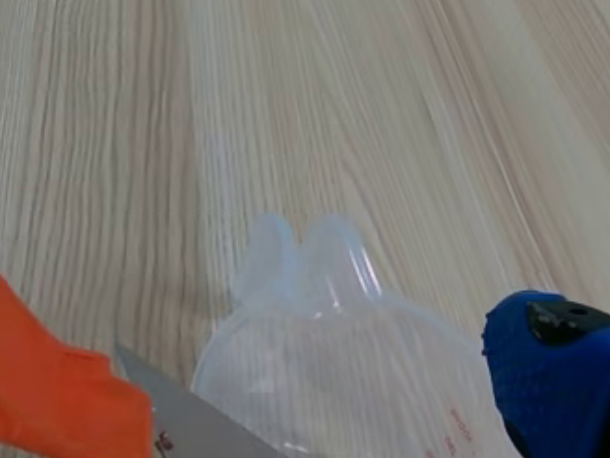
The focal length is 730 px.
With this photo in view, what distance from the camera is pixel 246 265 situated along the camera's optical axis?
308 millimetres

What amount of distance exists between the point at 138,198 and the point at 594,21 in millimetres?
394

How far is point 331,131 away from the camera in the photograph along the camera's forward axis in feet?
1.290

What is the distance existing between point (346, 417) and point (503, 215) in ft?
0.527

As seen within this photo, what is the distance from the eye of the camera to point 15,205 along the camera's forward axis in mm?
302

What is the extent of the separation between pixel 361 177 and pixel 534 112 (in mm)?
146

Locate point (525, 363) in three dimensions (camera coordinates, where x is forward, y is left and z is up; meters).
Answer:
(0.106, -0.032, -0.020)

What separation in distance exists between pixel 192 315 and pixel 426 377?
11.0cm

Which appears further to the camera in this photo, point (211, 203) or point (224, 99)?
point (224, 99)

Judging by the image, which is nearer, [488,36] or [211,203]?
[211,203]

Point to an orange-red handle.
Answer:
(43, 386)

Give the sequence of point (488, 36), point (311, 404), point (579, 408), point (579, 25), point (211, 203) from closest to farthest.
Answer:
point (579, 408) < point (311, 404) < point (211, 203) < point (488, 36) < point (579, 25)

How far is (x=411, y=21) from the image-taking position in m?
0.488

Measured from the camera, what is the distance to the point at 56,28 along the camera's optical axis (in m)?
0.384

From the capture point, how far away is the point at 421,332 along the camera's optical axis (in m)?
0.215

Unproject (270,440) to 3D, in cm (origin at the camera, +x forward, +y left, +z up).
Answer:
(26.6, 1.3, -7.9)

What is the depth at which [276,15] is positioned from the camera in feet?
1.469

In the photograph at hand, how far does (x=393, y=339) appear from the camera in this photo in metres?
0.218
